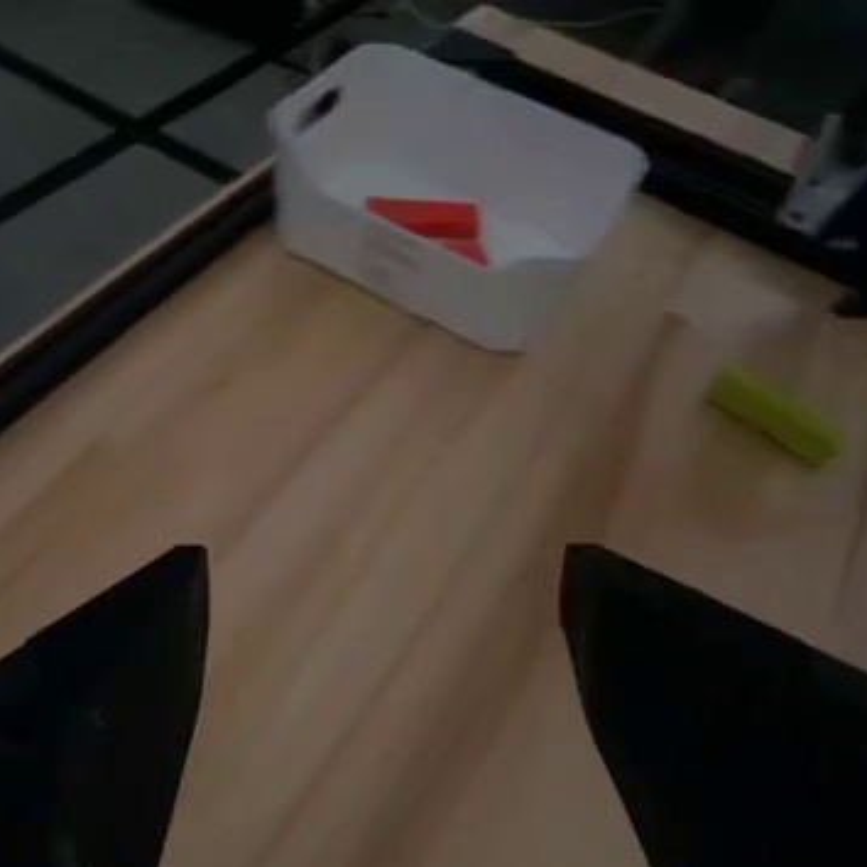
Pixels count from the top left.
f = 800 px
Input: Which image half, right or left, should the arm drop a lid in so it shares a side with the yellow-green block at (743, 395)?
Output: right
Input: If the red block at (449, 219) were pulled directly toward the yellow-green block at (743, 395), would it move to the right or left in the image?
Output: right
